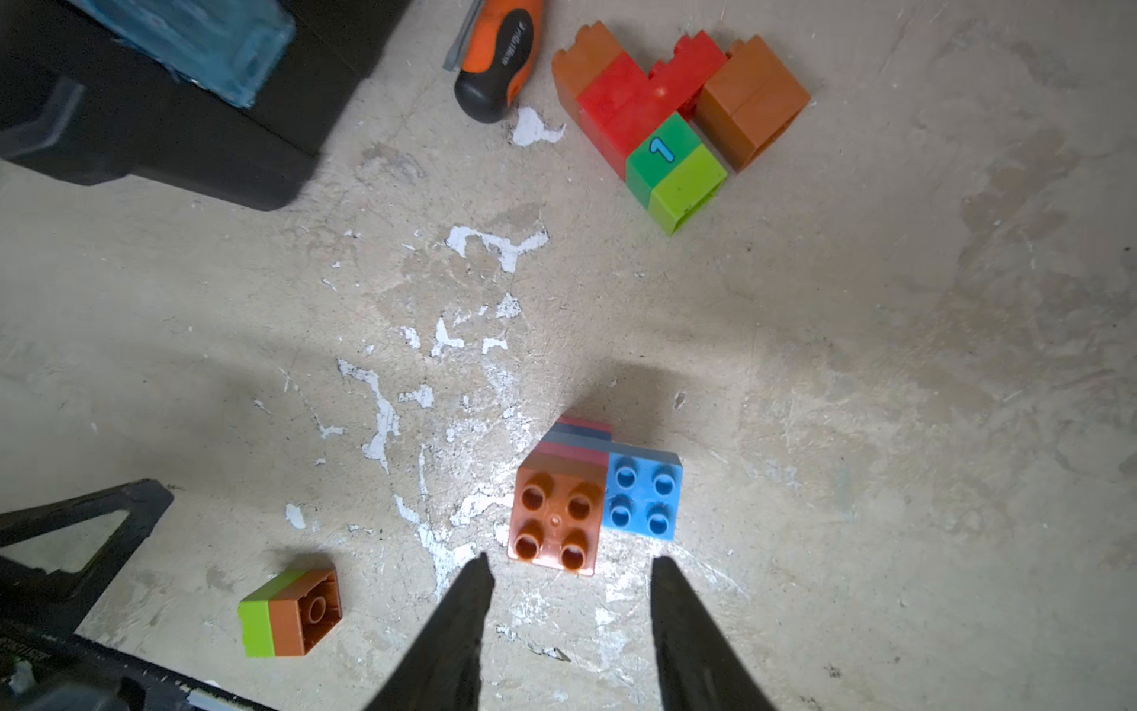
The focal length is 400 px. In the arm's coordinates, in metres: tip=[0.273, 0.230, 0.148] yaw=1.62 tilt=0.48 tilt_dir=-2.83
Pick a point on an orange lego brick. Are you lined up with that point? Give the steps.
Orange lego brick: pixel (558, 492)
Where the gripper would land: (584, 515)
Offset right in the picture ≈ -0.009 m
Offset up in the picture ≈ 0.005 m
Picture right, in the arm's axes = (cos(yaw), sin(yaw)) = (cos(1.62), sin(1.62)) = (-0.049, 0.999)
Picture up, in the arm's axes = (-sin(yaw), cos(yaw)) = (-0.999, -0.049)
Move = offset right × picture right + offset up × picture up = -0.009 × (-0.049, 0.999) + 0.005 × (-0.999, -0.049) = (-0.005, -0.009) m
Goal = tip + move = (0.273, 0.230) + (-0.005, -0.009) = (0.268, 0.221) m
Distance to move = √((-0.005)² + (-0.009)²) = 0.010 m
Lined up (within 0.02 m)? 0.010 < 0.02, so yes
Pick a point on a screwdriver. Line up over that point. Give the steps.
Screwdriver: pixel (499, 35)
Where the gripper would land: (584, 515)
Offset right in the picture ≈ -0.050 m
Offset up in the picture ≈ 0.201 m
Picture right, in the arm's axes = (cos(yaw), sin(yaw)) = (cos(1.62), sin(1.62)) = (-0.049, 0.999)
Picture up, in the arm's axes = (-sin(yaw), cos(yaw)) = (-0.999, -0.049)
Move = offset right × picture right + offset up × picture up = -0.050 × (-0.049, 0.999) + 0.201 × (-0.999, -0.049) = (-0.198, -0.060) m
Goal = tip + move = (0.273, 0.230) + (-0.198, -0.060) = (0.075, 0.170) m
Distance to move = √((-0.198)² + (-0.060)²) = 0.207 m
Lined up before moving (within 0.02 m)? 0.207 ≥ 0.02, so no
